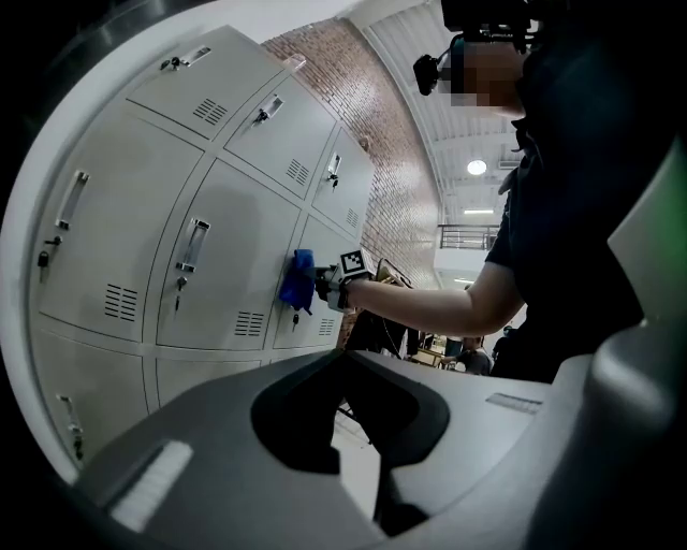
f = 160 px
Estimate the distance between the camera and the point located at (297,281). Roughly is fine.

Approx. 0.4 metres

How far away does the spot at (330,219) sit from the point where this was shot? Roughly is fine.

Approx. 0.6 metres

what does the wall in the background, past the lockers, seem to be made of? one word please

brick

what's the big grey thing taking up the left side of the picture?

it's a bank of grey lockers with handles and keys.

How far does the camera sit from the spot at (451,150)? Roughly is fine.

Approx. 3.5 metres

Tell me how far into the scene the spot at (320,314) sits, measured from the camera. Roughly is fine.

Approx. 0.6 metres

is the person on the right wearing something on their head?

yes, some dark headgear

